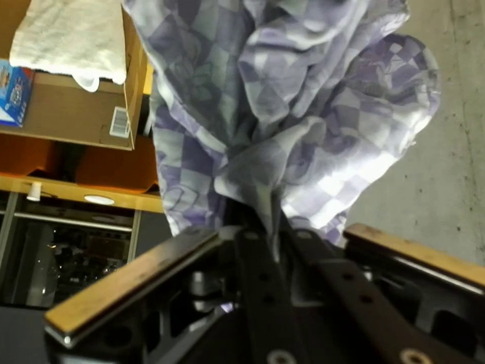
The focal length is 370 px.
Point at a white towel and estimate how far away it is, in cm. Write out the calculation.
Location: (70, 38)
Edge pixels: (11, 45), (124, 45)
Span in pixels = 124 - 11 = 113 px
Real span ≈ 18.7 cm
Distance = focal length · real span / span in pixels = 370 · 18.7 / 113 = 61.2 cm
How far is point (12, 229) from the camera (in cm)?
278.7
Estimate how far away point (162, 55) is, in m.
0.148
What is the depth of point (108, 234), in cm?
315.8
